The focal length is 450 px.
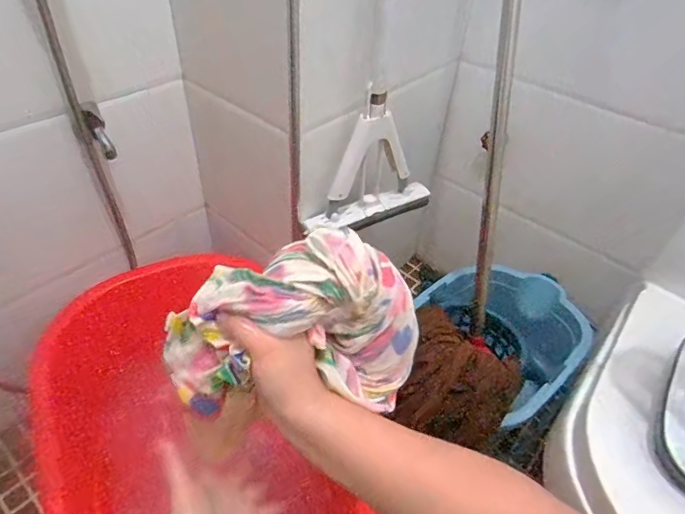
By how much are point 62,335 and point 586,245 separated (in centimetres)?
109.8

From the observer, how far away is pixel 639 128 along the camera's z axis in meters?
0.821

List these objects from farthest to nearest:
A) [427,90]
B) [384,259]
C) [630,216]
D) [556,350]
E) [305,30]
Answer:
[427,90], [630,216], [556,350], [305,30], [384,259]

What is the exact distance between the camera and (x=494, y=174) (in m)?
0.726

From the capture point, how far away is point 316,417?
1.241 feet

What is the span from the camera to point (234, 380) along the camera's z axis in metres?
0.381

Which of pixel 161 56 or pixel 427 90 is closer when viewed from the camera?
pixel 161 56

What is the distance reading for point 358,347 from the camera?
40.4cm

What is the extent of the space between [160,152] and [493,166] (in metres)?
0.651

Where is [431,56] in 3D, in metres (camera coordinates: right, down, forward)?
(0.197, -0.441, 0.998)

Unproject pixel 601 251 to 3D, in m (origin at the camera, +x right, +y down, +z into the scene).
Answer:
(0.587, -0.012, 1.037)

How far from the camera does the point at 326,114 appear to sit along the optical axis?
75.6cm

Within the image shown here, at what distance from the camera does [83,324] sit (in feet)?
2.721

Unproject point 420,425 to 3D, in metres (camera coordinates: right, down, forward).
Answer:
(0.125, 0.270, 0.730)

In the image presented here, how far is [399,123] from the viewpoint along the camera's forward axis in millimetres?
1132

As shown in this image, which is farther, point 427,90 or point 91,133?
point 427,90

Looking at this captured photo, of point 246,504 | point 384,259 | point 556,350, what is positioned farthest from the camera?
point 556,350

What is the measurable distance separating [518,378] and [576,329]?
0.582ft

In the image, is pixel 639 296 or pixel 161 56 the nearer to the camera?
pixel 639 296

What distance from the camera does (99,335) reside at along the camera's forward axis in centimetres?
83.8

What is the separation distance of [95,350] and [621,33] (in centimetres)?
122.6

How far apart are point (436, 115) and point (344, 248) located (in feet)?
2.635

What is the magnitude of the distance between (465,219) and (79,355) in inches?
35.98
